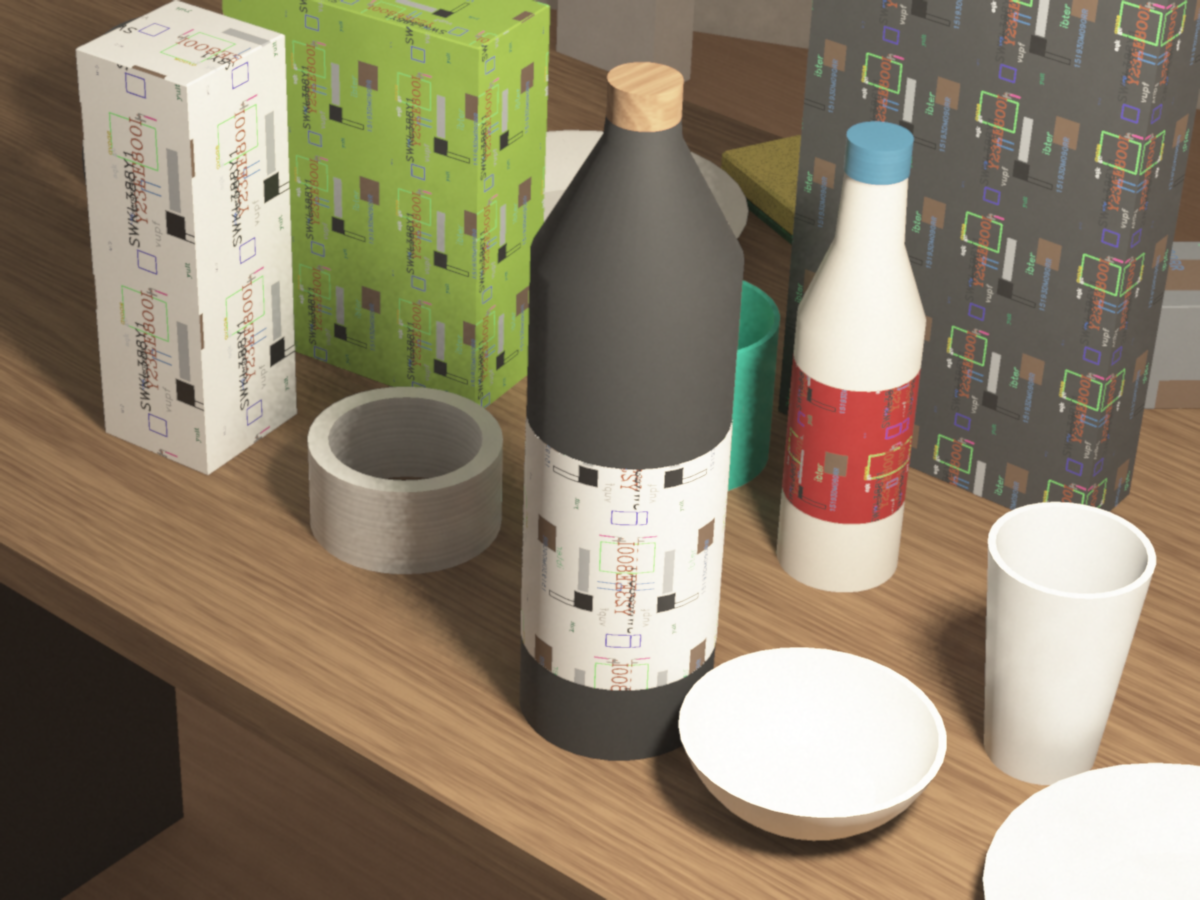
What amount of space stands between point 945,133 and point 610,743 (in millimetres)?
344

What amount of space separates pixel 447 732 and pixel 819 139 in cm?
36.3

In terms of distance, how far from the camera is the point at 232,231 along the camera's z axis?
4.289ft

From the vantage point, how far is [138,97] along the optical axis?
49.64 inches

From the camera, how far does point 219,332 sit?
1.33 meters

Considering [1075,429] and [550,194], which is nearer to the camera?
[1075,429]

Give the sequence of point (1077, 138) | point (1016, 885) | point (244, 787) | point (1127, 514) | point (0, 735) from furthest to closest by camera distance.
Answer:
point (244, 787) > point (0, 735) > point (1127, 514) > point (1077, 138) > point (1016, 885)

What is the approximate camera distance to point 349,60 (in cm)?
134.5

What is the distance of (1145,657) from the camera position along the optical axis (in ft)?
4.12

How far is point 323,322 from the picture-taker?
1441mm

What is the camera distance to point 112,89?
126.8 cm

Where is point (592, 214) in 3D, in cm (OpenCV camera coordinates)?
(-0.3, -9.4, 105.6)

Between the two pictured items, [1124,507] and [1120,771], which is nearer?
[1120,771]

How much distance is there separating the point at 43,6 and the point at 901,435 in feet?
2.77

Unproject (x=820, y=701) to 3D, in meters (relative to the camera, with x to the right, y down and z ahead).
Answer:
(0.099, 0.113, 1.192)

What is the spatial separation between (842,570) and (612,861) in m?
0.23

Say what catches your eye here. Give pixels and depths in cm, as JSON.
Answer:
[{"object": "box", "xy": [414, 183], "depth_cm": 136.0}, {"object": "cup", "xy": [1058, 634], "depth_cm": 112.1}]

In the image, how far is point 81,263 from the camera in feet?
5.05
